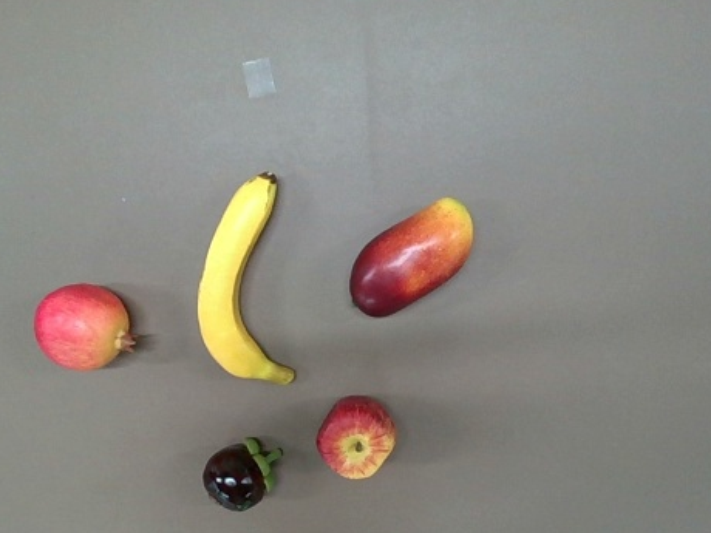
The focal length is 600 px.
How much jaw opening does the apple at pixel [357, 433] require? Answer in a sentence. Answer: The width across the apple at pixel [357, 433] works out to 6.5 centimetres.
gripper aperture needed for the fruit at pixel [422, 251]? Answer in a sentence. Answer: The fruit at pixel [422, 251] has a width of 6.2 centimetres.
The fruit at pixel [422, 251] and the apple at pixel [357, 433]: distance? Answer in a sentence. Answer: Measured point to point, the fruit at pixel [422, 251] and the apple at pixel [357, 433] are 16.6 centimetres apart.
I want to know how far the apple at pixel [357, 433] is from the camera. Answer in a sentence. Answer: The distance from the camera to the apple at pixel [357, 433] comes out to 52.2 centimetres.
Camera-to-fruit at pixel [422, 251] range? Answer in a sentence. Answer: The distance from the camera to the fruit at pixel [422, 251] is 48.9 centimetres.
